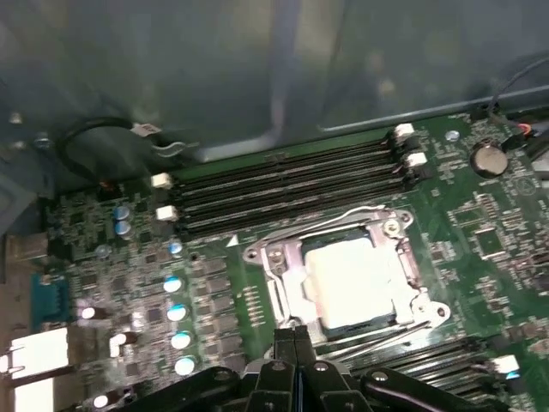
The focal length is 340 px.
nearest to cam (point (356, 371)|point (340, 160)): point (356, 371)
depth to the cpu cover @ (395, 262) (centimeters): 18.9
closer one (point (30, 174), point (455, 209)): point (30, 174)
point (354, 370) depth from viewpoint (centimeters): 17.4
